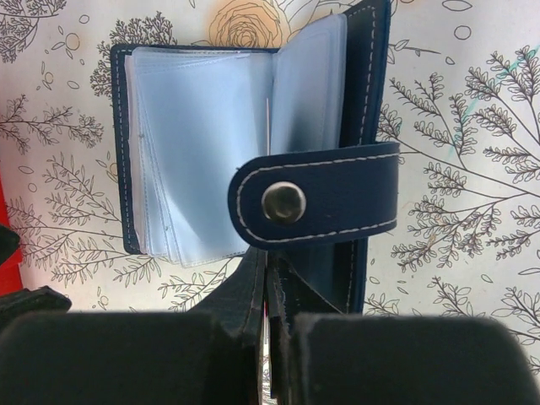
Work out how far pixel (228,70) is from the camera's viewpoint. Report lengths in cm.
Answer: 16.7 cm
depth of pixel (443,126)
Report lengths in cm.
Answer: 16.0 cm
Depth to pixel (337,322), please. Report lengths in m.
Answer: 0.033 m
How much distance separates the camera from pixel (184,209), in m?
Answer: 0.183 m
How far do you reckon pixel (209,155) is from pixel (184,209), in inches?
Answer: 1.2 in
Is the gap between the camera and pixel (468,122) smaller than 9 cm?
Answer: nope
